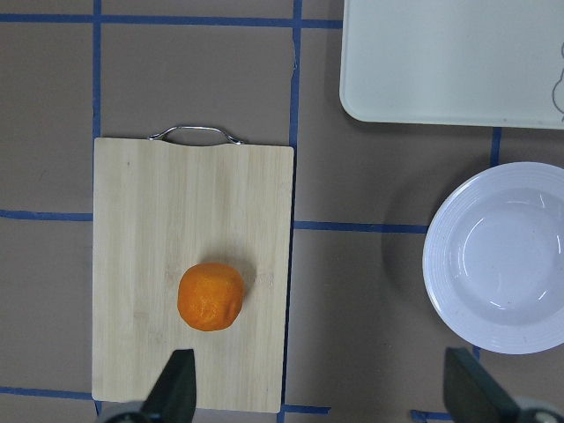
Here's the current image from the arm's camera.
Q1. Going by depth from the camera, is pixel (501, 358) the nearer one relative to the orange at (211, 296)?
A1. no

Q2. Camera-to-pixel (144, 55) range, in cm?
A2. 48.7 cm

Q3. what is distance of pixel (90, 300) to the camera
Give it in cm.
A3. 52.0 cm

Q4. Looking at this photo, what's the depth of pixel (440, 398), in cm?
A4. 51.8 cm

